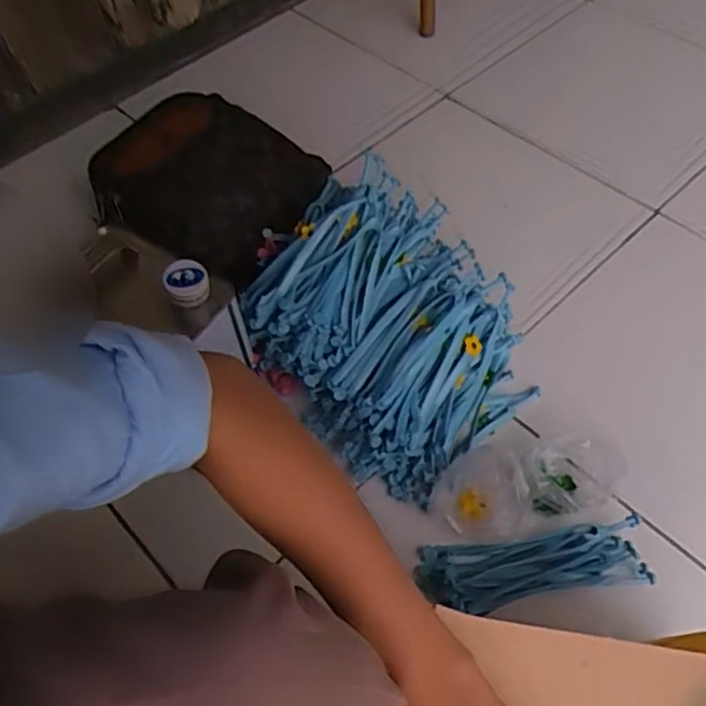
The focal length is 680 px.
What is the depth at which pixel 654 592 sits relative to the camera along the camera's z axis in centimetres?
66.8

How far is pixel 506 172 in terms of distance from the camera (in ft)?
3.136

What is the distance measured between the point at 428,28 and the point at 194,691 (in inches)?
44.14

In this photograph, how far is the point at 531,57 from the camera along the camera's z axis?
3.689 feet

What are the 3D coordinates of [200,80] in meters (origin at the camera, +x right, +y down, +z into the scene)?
(-0.252, -0.452, 1.130)

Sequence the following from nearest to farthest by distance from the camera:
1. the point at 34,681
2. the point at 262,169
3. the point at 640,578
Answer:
the point at 34,681
the point at 640,578
the point at 262,169

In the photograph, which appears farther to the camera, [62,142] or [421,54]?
[421,54]

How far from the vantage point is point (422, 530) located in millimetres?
714

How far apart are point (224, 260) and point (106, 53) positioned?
50.7 cm

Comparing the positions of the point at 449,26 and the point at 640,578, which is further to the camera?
the point at 449,26

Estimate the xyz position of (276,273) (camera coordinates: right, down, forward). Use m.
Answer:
(-0.084, -0.087, 0.749)

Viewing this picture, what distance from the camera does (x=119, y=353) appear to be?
310 mm

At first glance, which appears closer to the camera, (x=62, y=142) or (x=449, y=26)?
(x=62, y=142)

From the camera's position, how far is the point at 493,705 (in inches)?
14.22

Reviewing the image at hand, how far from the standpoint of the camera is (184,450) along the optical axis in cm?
32.7

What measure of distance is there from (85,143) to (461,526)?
81.5 centimetres

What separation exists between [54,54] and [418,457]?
846 millimetres

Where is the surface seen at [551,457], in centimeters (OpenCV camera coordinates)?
(20.4, 10.8, 70.2)

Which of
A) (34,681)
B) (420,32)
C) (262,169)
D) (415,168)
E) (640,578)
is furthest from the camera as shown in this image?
(420,32)

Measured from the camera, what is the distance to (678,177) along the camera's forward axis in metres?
0.957

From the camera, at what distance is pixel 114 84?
105.9 centimetres

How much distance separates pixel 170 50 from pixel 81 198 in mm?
276

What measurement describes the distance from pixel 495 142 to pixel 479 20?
303 mm
